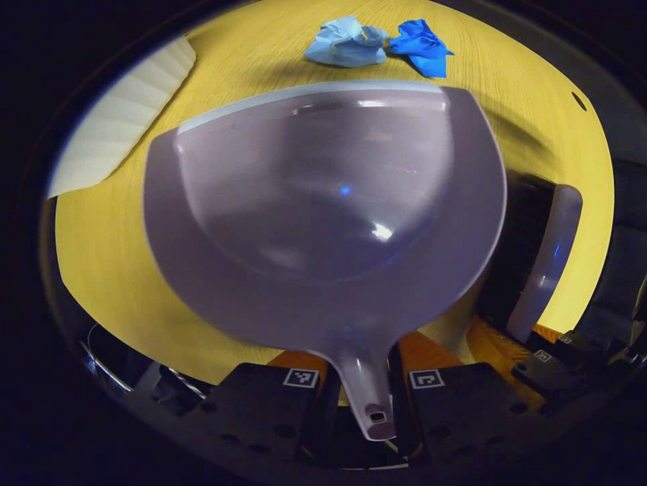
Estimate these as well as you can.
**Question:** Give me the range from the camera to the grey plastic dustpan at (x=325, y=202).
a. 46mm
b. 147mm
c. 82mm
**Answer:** b

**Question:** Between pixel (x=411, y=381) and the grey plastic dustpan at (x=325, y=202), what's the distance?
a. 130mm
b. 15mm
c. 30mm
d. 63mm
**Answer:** a

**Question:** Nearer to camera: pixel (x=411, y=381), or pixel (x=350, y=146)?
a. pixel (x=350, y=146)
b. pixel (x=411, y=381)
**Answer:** b

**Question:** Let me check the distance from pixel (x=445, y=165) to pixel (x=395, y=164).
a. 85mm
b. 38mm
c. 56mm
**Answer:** b

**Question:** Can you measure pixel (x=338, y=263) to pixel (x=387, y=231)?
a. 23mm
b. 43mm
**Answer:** b

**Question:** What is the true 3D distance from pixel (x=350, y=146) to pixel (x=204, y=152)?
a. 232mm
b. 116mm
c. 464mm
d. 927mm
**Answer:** b

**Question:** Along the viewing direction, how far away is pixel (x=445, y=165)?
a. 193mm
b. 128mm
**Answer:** b

